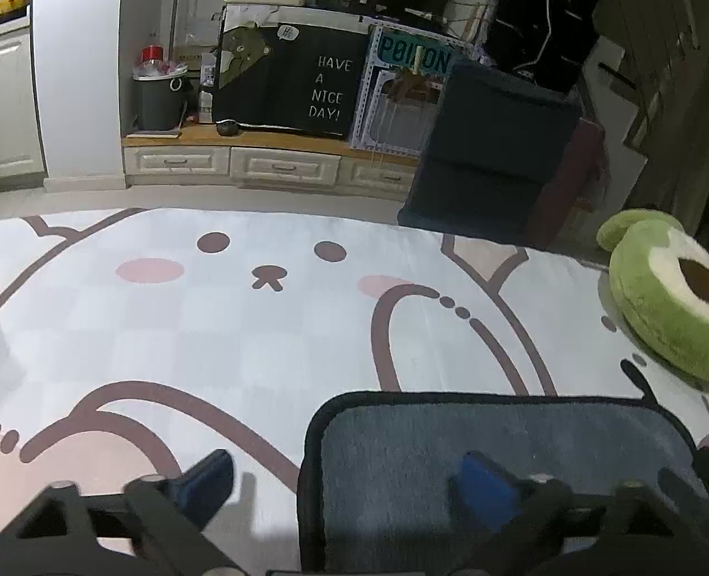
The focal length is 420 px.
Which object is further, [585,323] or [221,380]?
[585,323]

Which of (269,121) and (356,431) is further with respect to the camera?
(269,121)

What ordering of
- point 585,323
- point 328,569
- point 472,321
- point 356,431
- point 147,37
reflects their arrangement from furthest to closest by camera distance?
point 147,37 → point 585,323 → point 472,321 → point 356,431 → point 328,569

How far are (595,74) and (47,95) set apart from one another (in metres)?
2.449

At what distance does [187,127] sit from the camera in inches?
68.53

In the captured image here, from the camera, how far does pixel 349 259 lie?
318 millimetres

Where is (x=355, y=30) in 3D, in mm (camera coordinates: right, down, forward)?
(8, -1086, 1518)

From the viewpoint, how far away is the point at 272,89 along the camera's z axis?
5.484 feet

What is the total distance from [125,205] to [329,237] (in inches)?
65.32

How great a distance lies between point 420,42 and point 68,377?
70.13 inches

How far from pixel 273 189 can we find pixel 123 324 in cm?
174.5

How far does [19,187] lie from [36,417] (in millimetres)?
2219

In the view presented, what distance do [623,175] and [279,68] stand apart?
1844 millimetres

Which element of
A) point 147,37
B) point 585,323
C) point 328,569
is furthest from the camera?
point 147,37

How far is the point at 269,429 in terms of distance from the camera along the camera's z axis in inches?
7.87

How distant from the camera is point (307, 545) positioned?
0.484 feet

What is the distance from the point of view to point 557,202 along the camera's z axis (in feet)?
5.882

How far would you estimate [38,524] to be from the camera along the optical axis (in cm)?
6.5

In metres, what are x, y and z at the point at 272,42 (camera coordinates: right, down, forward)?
(-0.329, -1.051, 1.531)

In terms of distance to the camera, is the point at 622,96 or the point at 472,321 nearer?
the point at 472,321

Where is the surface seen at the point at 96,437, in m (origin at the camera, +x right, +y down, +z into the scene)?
(-0.130, 0.070, 0.173)

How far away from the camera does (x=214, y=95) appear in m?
1.658

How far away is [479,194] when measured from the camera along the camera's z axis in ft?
3.485
